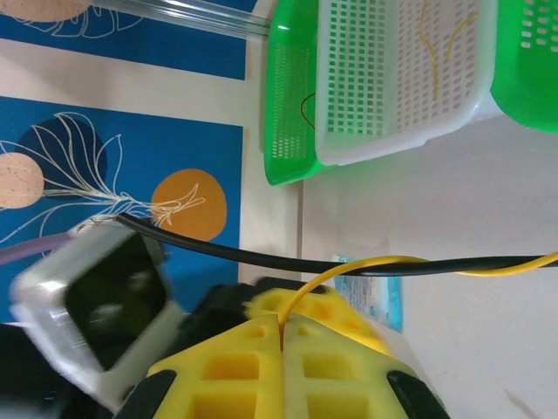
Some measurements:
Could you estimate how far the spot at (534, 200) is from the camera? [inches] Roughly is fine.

~12 in

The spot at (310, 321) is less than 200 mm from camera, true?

yes

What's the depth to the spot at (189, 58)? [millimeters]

~749 mm

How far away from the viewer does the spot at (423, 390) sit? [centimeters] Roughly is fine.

~6 cm

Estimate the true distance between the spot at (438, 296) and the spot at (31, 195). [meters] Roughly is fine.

~0.70 m

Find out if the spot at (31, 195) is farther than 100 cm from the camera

no

